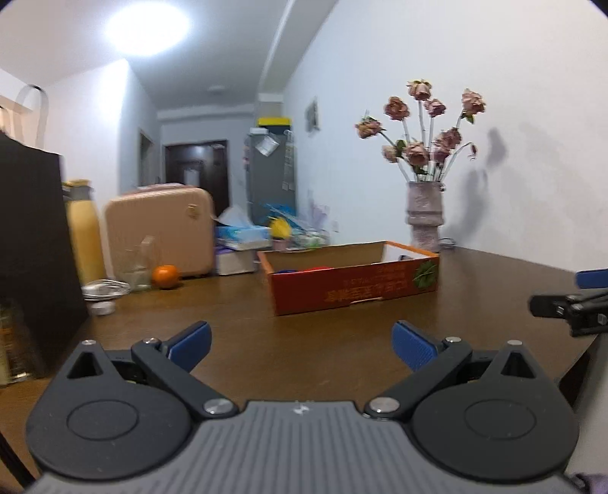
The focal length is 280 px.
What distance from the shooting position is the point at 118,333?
37.1 cm

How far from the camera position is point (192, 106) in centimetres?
402.9

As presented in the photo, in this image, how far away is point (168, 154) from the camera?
14.161 feet

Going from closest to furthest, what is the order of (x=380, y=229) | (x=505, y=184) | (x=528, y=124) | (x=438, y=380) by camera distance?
(x=438, y=380)
(x=528, y=124)
(x=505, y=184)
(x=380, y=229)

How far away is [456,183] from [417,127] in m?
0.361

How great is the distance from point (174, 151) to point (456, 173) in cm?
463.6

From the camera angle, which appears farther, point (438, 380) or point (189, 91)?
point (189, 91)

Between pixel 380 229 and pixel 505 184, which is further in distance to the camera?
pixel 380 229

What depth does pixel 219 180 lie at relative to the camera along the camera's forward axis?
4.638 m

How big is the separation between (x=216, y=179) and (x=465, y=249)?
14.591 ft

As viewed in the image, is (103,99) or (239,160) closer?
(103,99)

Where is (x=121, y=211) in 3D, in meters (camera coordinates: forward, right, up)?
(0.607, -0.457, 0.108)

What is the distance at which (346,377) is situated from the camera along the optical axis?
0.270 m

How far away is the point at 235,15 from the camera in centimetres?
182.2

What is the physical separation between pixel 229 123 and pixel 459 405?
515.2 cm

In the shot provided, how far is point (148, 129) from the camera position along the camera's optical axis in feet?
11.268

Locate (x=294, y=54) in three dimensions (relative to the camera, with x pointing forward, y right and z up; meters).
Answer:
(2.492, -0.086, 2.120)

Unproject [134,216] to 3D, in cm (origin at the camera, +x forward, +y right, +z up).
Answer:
(62.1, -42.2, 9.4)

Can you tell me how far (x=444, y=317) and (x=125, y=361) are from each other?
1.377 ft

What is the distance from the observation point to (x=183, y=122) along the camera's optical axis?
4240 millimetres

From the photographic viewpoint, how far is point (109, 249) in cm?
61.1

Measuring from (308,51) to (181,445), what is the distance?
10.099 feet

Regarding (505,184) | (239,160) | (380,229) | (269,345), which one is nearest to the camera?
(269,345)
